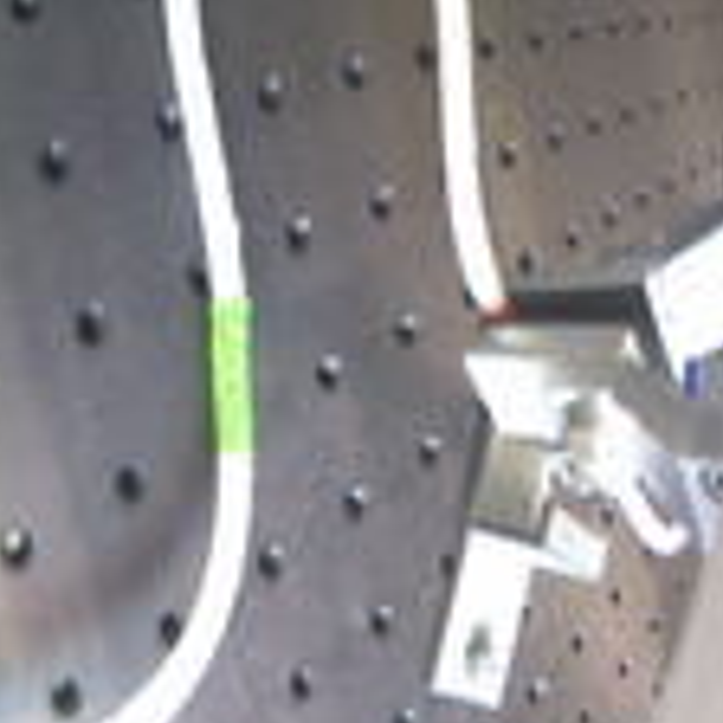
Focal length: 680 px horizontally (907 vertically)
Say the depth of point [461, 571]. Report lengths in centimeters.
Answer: 17.6 cm
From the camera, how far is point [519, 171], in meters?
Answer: 0.193 m
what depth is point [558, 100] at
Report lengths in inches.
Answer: 8.1 in
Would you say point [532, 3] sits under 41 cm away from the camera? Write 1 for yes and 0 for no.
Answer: 1
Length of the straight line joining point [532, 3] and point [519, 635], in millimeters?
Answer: 147 mm
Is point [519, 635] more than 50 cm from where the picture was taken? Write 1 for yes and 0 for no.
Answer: 0
